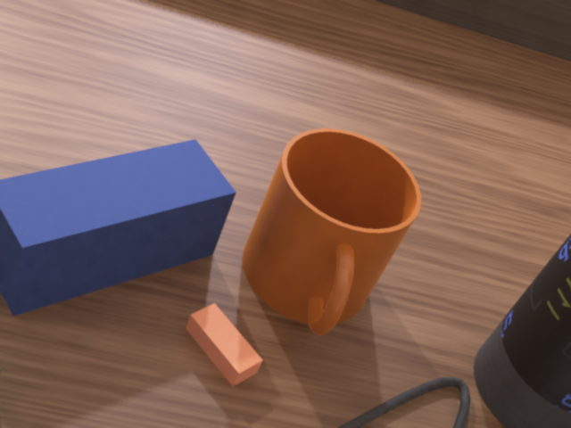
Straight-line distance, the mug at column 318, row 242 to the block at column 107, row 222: 12.2 cm.
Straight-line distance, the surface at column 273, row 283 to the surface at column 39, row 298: 14.2 cm.
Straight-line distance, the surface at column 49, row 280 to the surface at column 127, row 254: 4.9 cm.
